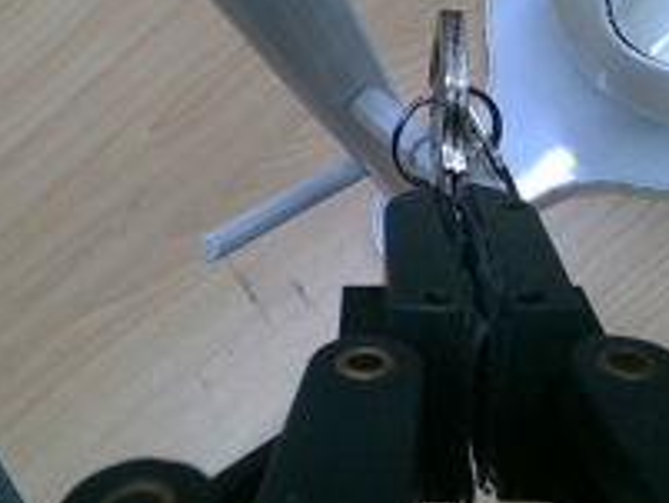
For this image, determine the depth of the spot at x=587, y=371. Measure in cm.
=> It's 7.2 cm away.
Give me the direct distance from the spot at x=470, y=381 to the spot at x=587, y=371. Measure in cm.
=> Roughly 1.5 cm in a straight line.
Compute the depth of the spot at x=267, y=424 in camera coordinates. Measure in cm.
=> The camera is 34.0 cm from the spot at x=267, y=424.
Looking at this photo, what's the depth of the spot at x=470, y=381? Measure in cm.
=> I'd say 8.3 cm.
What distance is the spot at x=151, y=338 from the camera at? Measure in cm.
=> 36.0 cm from the camera.
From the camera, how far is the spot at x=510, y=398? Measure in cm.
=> About 8.1 cm.
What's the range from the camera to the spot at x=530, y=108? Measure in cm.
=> Roughly 32.2 cm.
